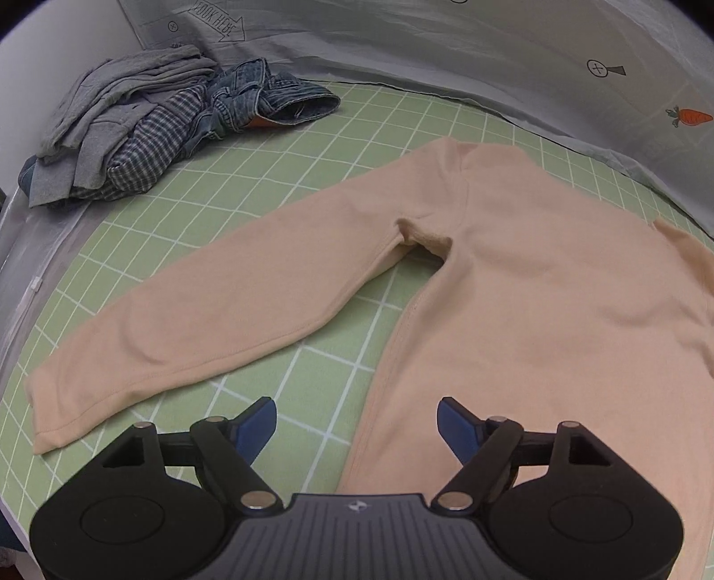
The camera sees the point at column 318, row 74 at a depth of 410 millimeters.
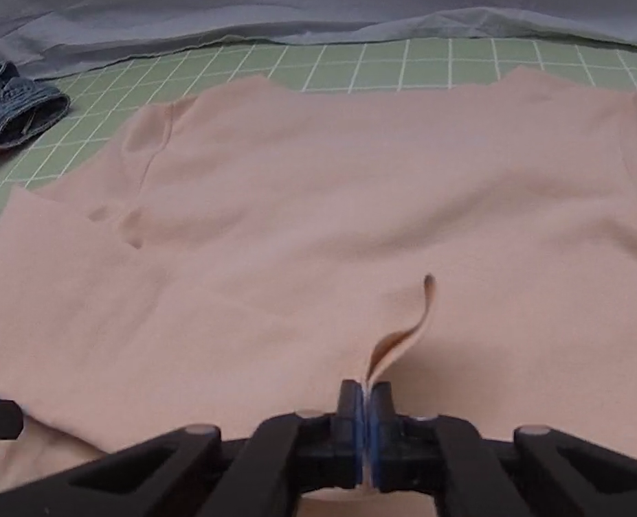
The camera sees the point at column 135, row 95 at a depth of 466 millimeters.
